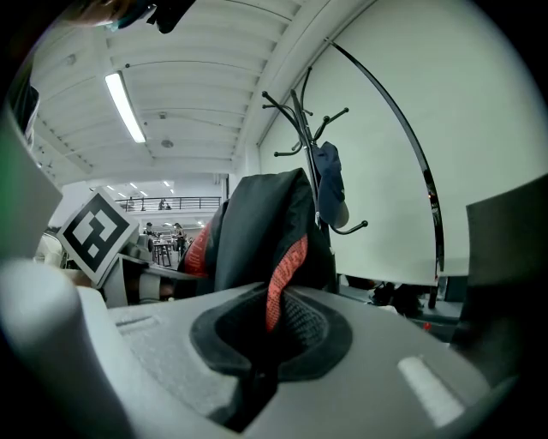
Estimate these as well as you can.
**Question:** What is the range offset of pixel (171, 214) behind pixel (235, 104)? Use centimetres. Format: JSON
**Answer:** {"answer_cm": 428.3}

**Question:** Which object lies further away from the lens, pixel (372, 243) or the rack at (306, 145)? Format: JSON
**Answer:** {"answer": "pixel (372, 243)"}

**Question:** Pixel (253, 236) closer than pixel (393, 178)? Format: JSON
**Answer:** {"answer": true}

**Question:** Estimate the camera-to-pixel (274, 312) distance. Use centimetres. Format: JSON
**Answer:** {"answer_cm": 8.7}

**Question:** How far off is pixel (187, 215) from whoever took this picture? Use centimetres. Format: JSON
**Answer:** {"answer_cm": 603.1}

